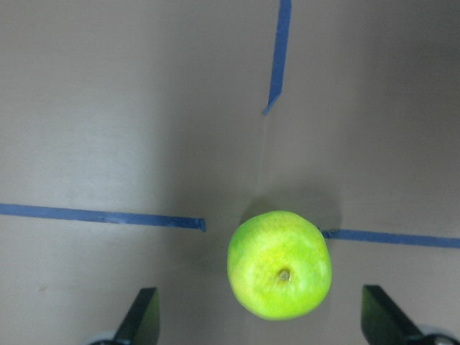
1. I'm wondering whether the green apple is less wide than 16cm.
yes
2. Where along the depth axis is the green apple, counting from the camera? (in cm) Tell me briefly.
The green apple sits about 23.4cm away.
